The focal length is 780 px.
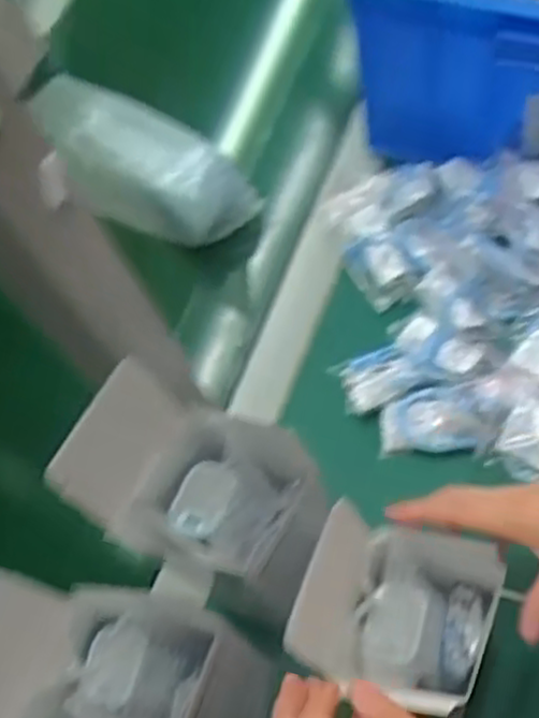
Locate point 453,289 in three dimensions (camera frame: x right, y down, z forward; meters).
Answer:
(0.147, -0.052, 0.632)

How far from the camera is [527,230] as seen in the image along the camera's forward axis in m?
0.590

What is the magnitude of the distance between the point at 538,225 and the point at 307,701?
40.6cm

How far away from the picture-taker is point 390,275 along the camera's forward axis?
644 mm

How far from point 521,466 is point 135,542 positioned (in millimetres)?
297

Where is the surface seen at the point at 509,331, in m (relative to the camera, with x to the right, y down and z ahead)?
(0.191, -0.021, 0.623)

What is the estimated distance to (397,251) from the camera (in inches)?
25.66

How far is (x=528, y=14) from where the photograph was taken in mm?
556

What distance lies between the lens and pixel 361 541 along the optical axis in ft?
1.210

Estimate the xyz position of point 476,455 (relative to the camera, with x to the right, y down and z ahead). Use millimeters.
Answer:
(153, 71, 569)

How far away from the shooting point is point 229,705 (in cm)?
47.9

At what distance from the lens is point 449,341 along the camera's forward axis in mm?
608

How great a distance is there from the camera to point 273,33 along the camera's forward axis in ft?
3.423

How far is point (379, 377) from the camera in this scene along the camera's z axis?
0.604m
